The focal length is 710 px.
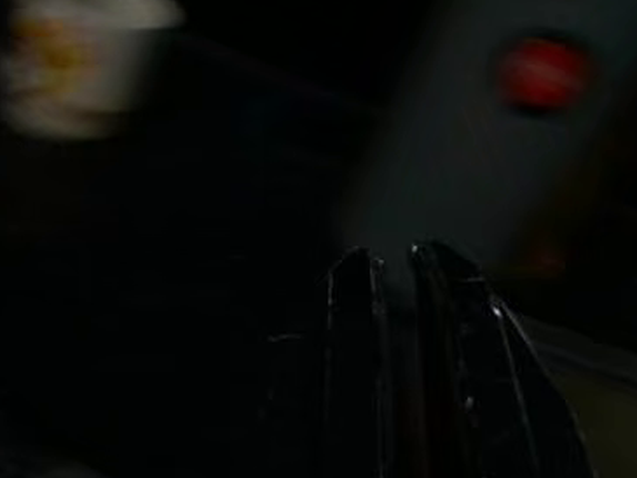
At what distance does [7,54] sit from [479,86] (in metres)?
0.270

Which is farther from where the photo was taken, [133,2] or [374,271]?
[133,2]

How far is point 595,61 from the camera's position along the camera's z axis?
0.354 m

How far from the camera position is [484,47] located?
37.3 cm

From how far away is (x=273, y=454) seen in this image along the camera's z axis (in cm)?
7.3

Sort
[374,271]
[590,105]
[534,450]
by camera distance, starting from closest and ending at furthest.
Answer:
1. [534,450]
2. [374,271]
3. [590,105]

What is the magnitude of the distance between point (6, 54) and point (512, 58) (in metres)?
0.286

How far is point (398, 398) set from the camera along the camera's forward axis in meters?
0.078

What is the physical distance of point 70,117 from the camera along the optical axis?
41.5 cm

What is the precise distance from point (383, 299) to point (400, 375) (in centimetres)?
1.2

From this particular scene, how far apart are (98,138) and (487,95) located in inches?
9.04

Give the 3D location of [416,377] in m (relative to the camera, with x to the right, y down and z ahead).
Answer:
(0.011, 0.016, 0.082)

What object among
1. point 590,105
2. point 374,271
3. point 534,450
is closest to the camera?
point 534,450

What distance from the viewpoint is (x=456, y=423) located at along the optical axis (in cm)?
7.3

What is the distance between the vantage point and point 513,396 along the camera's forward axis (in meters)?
0.075

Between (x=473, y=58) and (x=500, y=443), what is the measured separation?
33.7 cm

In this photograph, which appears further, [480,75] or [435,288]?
[480,75]

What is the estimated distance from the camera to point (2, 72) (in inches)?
16.16

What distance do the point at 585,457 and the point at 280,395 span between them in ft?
0.105

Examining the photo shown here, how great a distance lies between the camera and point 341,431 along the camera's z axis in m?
0.073

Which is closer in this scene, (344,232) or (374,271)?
(374,271)

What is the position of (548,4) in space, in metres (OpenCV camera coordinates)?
(0.118, -0.120, 0.350)

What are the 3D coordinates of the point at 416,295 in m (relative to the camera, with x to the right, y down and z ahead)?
(0.013, 0.007, 0.095)
